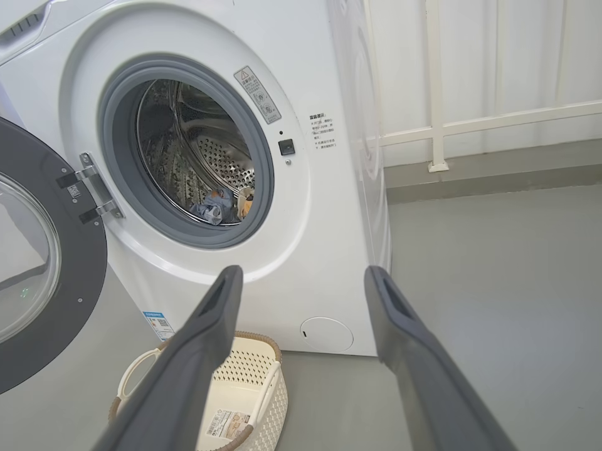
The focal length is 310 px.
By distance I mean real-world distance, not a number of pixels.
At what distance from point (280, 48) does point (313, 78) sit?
0.052m

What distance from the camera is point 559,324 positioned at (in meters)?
0.569

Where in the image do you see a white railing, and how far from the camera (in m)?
[520, 116], 0.970 m

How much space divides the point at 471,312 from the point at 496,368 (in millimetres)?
138

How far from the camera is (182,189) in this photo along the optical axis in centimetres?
68.9

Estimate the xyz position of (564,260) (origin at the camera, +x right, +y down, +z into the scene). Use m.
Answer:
(0.614, 0.083, 0.709)

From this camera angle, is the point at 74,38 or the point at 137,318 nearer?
the point at 74,38

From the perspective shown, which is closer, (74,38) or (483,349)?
(74,38)

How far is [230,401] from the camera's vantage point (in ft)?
1.930

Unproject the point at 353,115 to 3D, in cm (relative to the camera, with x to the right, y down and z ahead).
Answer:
(7.3, -15.2, 42.3)

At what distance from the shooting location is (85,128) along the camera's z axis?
50.6 centimetres

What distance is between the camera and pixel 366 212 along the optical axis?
471 mm

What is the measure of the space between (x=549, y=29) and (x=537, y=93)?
0.587 feet

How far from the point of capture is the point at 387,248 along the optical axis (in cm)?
74.4

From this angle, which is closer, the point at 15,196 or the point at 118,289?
the point at 15,196

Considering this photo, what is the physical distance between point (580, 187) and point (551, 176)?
102mm

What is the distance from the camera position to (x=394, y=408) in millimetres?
505

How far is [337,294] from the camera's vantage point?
20.51 inches
